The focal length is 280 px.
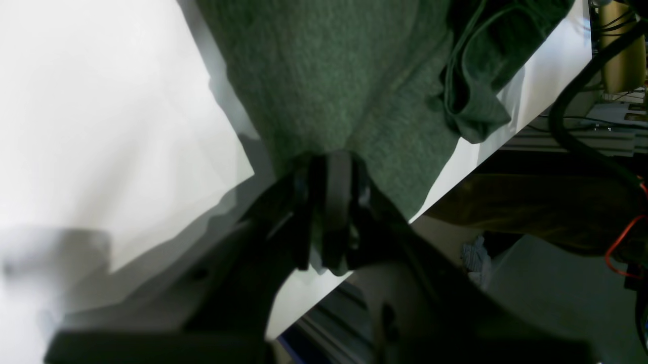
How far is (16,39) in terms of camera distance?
0.244ft

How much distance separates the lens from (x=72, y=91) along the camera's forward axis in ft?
0.276

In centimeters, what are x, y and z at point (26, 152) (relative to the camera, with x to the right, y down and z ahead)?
(-9.1, -1.0, 8.1)

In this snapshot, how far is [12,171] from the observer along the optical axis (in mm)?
80

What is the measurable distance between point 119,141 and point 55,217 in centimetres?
3.1

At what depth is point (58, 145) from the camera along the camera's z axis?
0.277ft

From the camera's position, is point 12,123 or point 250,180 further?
point 250,180

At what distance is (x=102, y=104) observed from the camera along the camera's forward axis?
0.089m

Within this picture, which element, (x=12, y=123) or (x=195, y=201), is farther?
(x=195, y=201)

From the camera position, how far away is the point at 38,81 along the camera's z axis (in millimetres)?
79

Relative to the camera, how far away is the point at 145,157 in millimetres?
99

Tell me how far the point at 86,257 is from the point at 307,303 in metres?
0.101

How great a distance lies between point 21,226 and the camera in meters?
0.083

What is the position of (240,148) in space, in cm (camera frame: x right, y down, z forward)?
(-3.7, -1.5, 11.5)

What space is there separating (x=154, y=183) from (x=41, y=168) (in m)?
0.030

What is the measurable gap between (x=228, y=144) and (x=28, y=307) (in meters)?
0.084

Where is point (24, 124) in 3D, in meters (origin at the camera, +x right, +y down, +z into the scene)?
(-0.090, -0.018, 0.079)

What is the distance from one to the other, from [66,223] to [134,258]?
0.024 metres

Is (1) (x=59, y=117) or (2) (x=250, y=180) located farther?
(2) (x=250, y=180)

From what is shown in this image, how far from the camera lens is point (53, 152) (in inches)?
3.31

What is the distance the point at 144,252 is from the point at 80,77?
0.062 meters
